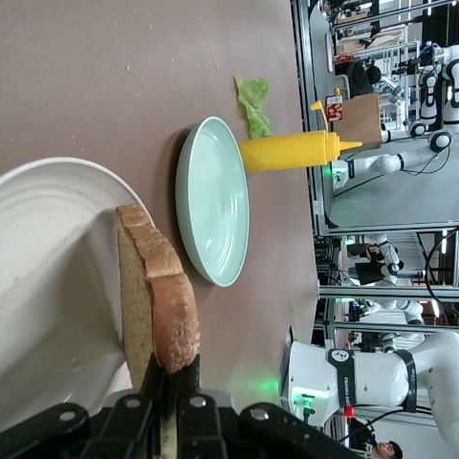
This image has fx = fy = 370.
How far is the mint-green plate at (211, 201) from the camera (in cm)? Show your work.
Physical size ~ 19.2 cm
Opposite edges: (207, 119), (216, 283)
Size in pixels = sqrt((216 - 207)**2 + (283 - 119)**2) = 164 px
Depth = focal length * physical size / size in pixels = 370 * 19.2 / 164 = 43.3 cm
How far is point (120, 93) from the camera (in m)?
0.307
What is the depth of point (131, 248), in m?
0.182
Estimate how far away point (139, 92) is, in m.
0.334
